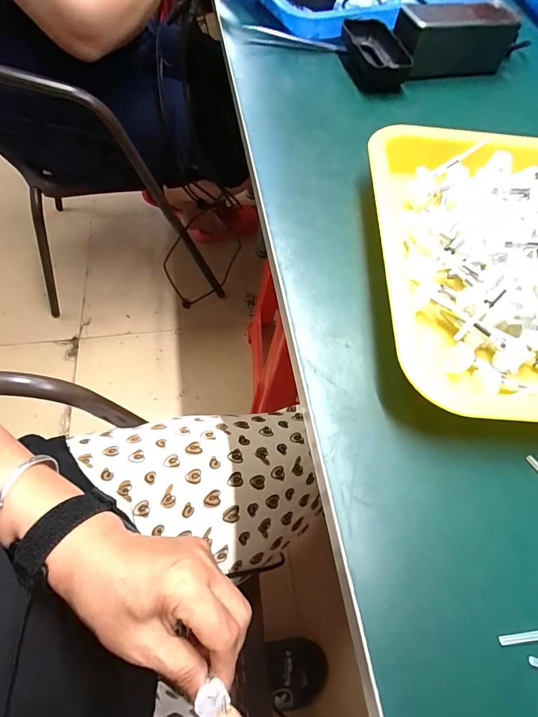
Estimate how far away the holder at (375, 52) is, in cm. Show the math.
Edges: (374, 20), (374, 94)
Real size: about 8.4 cm
Size in the image = 94 - 20 = 74 px
Focal length: about 370 px
Depth = focal length * real size / size in the image = 370 * 8.4 / 74 = 42.0 cm
